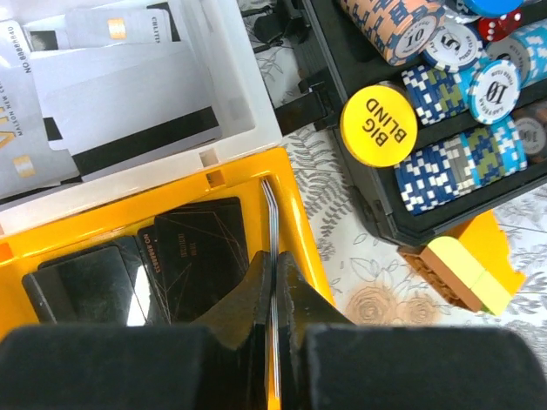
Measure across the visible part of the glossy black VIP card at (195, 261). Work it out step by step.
Physical size ≈ 5.7 cm
Edges: (162, 266), (246, 254)
Size in pixels = sqrt((246 - 162)^2 + (266 - 254)^2) = 85 px
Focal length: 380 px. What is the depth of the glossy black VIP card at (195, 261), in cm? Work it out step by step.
Distance = focal length * physical size / size in pixels = 380 * 5.7 / 85 = 25.5 cm
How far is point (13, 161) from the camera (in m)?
0.216
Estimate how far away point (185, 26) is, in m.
0.233
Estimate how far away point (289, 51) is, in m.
0.277
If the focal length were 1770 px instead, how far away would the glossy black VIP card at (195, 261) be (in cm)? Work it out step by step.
Distance = focal length * physical size / size in pixels = 1770 * 5.7 / 85 = 118.7 cm
